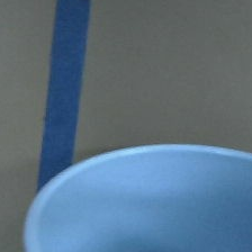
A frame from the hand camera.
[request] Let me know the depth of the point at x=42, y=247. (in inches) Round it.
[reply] 6 inches
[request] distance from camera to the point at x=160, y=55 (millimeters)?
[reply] 163 millimeters
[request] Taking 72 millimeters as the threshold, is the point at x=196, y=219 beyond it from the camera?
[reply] Yes
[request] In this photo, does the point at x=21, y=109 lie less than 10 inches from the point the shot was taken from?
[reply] Yes
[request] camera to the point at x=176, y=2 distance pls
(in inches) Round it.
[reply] 6 inches
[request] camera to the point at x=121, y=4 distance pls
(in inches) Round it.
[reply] 6 inches
